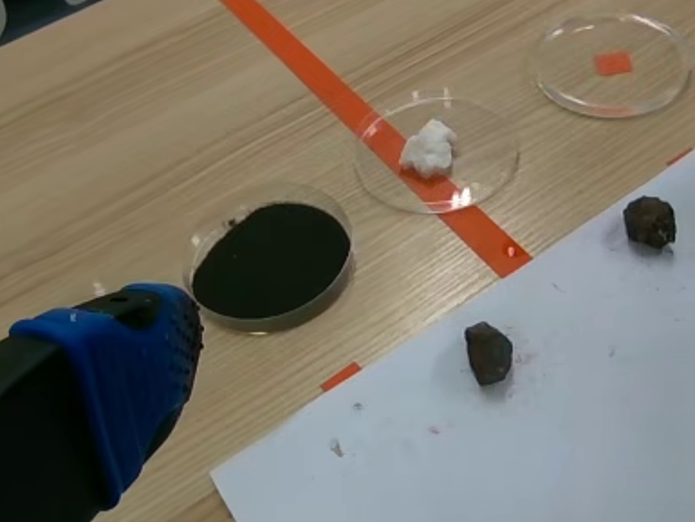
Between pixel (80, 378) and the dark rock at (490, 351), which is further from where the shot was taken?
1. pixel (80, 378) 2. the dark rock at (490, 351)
2. the dark rock at (490, 351)
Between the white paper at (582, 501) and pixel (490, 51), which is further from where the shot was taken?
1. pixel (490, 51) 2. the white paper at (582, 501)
1. pixel (490, 51)
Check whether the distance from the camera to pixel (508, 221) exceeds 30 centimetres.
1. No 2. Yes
2. Yes
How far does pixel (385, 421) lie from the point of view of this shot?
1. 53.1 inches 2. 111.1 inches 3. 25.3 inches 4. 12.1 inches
4. 12.1 inches
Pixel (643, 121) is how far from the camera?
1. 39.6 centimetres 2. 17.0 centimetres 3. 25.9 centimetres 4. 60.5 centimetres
1. 39.6 centimetres
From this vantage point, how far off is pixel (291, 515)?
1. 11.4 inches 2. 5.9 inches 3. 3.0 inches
1. 11.4 inches
